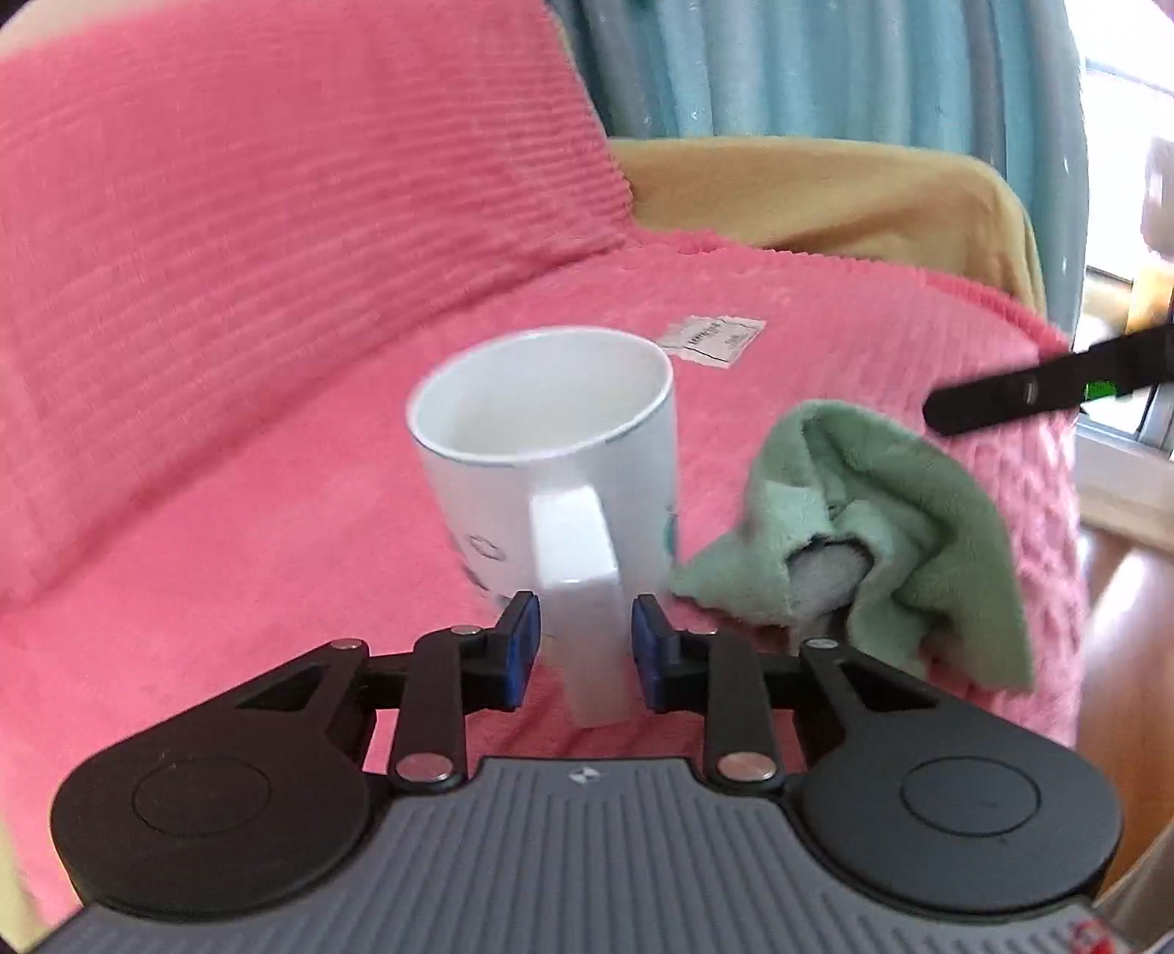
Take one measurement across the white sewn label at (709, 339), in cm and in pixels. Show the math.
Physical size ≈ 9.5 cm
Opposite edges: (663, 335), (749, 344)
Apparent size = √((749 − 663)² + (344 − 335)²) = 86 px
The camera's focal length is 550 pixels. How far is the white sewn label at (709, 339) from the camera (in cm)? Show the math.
Depth = focal length × physical size / apparent size = 550 × 9.5 / 86 = 60.8 cm
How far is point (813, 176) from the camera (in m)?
0.736
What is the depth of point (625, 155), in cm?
86.0
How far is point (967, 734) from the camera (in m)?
0.058
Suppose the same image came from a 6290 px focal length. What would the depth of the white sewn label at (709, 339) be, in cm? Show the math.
Depth = focal length × physical size / apparent size = 6290 × 9.5 / 86 = 694.8 cm
